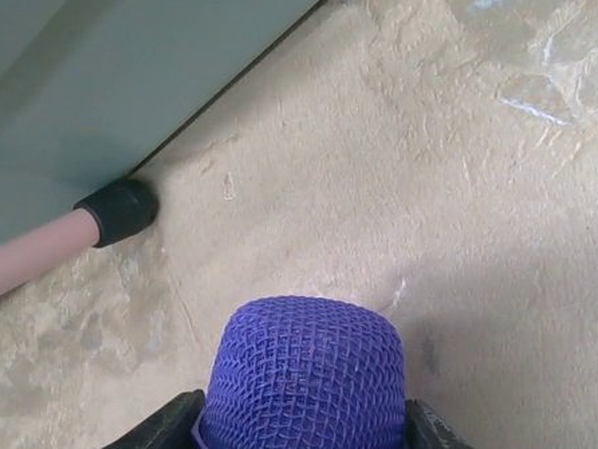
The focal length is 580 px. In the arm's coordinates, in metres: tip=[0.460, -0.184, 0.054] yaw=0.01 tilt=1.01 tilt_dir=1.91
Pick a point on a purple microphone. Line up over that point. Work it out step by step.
Purple microphone: at (302, 383)
Going straight down, the gripper lands at: (306, 407)
Gap right in the image ~ 0.014 m
Gap up in the image ~ 0.008 m
Image right, in the arm's axes = (cos(yaw), sin(yaw)) = (cos(0.01), sin(0.01)) = (1.000, 0.010)
Image up, in the arm's axes = (-sin(yaw), cos(yaw)) = (-0.010, 1.000)
Move = gap right * image right + gap up * image up = 0.014 * (1.000, 0.010) + 0.008 * (-0.010, 1.000) = (0.014, 0.008) m
Goal = tip + move = (0.460, -0.184) + (0.014, 0.008) = (0.474, -0.176) m
Length of the move = sqrt(0.014**2 + 0.008**2) = 0.016 m
Lined up before the move (within 0.02 m)? 0.016 < 0.02, so yes
